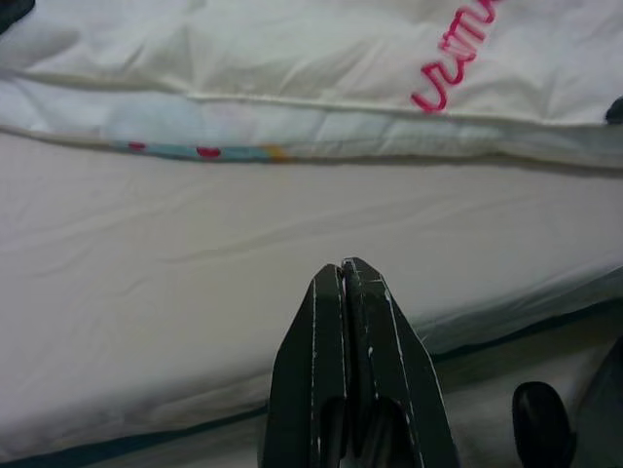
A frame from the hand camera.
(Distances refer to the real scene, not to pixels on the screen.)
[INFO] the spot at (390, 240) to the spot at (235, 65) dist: 0.141 m.
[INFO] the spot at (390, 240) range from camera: 0.247 m.
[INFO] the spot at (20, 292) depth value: 0.231 m.
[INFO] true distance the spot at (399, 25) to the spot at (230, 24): 0.101 m.
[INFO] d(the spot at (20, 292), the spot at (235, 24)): 0.204 m.
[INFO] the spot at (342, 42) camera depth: 0.230 m.
